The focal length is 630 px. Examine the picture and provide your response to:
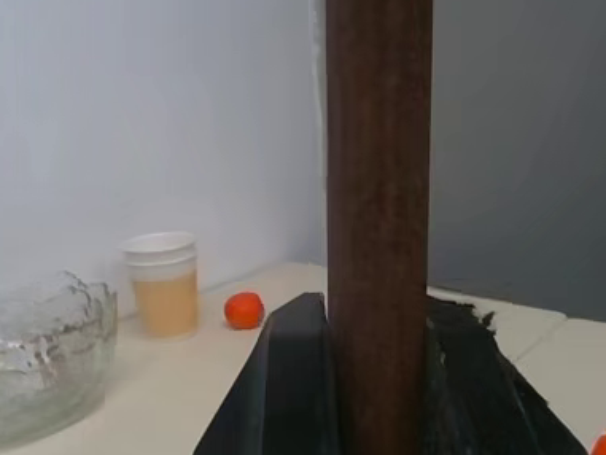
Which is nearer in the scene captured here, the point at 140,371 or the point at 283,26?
the point at 140,371

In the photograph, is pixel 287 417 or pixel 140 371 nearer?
pixel 287 417

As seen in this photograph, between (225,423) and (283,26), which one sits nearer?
(225,423)

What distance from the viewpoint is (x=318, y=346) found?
75 mm

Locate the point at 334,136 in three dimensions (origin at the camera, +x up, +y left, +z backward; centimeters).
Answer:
(1.0, -0.4, -7.2)

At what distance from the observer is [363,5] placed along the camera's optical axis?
0.068 meters

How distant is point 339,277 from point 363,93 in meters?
0.021

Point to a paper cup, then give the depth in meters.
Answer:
[164,283], 0.617 meters

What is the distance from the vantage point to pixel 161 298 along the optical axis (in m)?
0.620

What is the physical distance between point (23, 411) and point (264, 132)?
18.94 inches

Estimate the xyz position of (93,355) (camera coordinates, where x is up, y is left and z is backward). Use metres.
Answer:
(-0.098, 0.159, -0.472)

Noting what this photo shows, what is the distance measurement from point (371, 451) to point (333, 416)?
0.045 feet

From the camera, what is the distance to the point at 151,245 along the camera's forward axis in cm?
67.4

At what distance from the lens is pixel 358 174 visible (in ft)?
0.232

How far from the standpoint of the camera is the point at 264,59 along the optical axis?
81.2 cm

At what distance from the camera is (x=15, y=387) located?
0.432m

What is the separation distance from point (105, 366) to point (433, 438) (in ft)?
1.519

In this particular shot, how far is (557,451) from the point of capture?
0.062 metres
